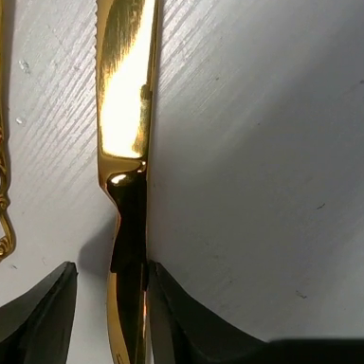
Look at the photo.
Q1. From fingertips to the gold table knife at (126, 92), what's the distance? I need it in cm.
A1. 7.0 cm

